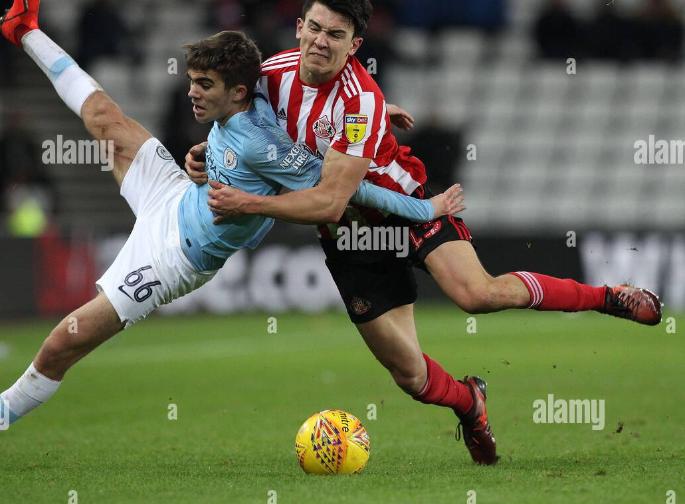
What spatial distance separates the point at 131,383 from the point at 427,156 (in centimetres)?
847

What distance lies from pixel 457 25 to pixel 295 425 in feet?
47.7

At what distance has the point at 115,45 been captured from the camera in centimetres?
1979

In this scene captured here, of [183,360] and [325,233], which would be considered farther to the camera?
[183,360]

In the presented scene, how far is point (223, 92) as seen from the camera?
5796 millimetres

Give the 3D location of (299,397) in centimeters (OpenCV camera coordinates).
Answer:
(-35, 119, 942)

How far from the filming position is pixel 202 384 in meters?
10.3

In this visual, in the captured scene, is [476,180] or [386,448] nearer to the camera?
[386,448]

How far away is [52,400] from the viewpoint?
372 inches

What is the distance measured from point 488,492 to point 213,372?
5971mm

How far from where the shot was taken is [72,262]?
16.3 m

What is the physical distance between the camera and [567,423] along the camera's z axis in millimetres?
7968

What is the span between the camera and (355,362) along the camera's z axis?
39.2ft

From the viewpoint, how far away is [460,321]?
52.7 ft

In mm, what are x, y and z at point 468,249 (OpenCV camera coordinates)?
(674, -13, 6208)

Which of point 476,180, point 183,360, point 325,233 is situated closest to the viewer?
point 325,233

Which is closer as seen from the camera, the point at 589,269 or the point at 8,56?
the point at 589,269

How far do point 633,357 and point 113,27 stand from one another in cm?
1133

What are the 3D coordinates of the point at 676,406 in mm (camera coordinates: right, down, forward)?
(2493, 1154, 8584)

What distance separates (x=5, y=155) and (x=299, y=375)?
963 cm

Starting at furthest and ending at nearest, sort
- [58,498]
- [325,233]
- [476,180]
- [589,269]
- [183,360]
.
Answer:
[476,180], [589,269], [183,360], [325,233], [58,498]

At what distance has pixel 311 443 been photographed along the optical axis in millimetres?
6018

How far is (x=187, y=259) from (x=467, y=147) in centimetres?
1435
